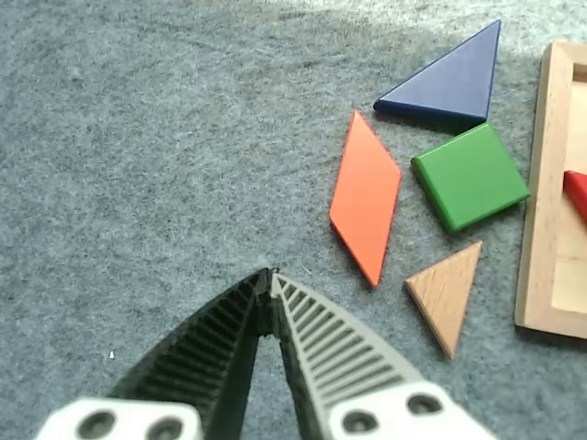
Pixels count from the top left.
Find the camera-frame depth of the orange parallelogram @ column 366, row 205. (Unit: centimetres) 17.0 centimetres.
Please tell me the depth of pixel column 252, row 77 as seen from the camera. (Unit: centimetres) 19.3 centimetres.
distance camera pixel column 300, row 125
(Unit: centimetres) 18.8 centimetres.
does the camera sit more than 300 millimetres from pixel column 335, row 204 No.
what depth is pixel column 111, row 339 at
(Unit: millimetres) 179 millimetres.
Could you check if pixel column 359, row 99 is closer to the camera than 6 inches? No.
